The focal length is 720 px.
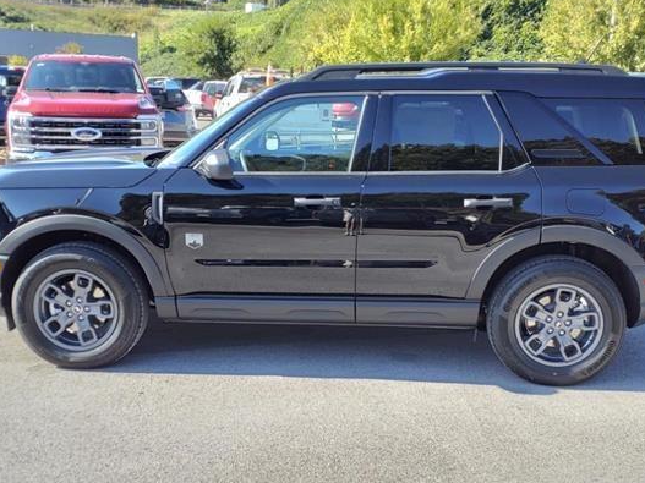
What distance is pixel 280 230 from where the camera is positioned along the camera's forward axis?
4.52 m

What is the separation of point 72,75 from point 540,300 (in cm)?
888

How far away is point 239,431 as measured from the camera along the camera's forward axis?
155 inches

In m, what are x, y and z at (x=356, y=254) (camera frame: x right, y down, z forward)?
(0.21, 0.08, 4.52)

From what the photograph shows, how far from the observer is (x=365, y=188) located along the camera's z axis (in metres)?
4.48

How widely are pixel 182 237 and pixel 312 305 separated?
0.92 m

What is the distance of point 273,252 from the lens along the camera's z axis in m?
4.57

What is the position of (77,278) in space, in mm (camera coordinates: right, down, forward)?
(-1580, 237, 4693)

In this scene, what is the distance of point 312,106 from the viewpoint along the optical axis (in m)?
4.65

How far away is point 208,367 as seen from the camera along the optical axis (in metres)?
4.83

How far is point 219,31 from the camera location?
55477 mm

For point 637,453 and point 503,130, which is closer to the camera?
point 637,453

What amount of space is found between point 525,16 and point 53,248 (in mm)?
37428

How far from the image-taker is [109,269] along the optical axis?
4597mm

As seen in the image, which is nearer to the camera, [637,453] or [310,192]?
[637,453]

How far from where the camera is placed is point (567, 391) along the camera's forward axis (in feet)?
14.9

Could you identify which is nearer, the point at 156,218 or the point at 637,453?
the point at 637,453

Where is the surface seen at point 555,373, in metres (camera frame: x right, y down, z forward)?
(1.47, 0.84, 4.56)

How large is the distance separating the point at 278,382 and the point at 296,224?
101cm

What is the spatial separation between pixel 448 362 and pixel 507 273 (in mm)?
781

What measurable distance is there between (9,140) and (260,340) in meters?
6.56
